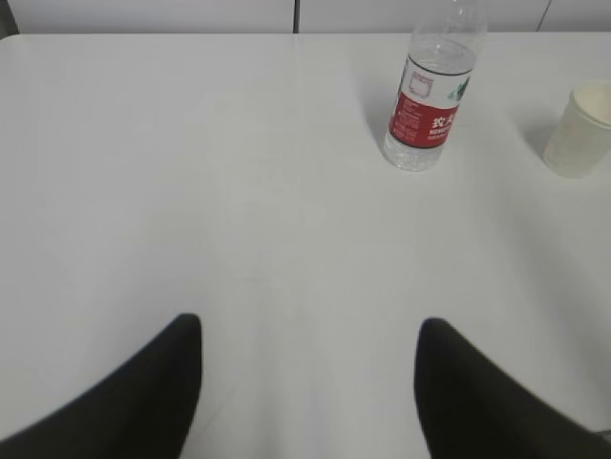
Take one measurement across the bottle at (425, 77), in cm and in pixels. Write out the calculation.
True size ~ 5.8 cm
Edge pixels: (404, 70), (464, 92)
Apparent size = sqrt((464 - 404)**2 + (92 - 70)**2) = 64 px
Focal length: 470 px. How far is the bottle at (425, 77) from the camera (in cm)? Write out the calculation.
Distance = focal length * true size / apparent size = 470 * 5.8 / 64 = 42.6 cm
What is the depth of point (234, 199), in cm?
45.6
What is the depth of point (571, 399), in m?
0.343
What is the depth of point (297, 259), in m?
0.414
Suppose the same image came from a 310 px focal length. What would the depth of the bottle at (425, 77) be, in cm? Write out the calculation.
Distance = focal length * true size / apparent size = 310 * 5.8 / 64 = 28.1 cm
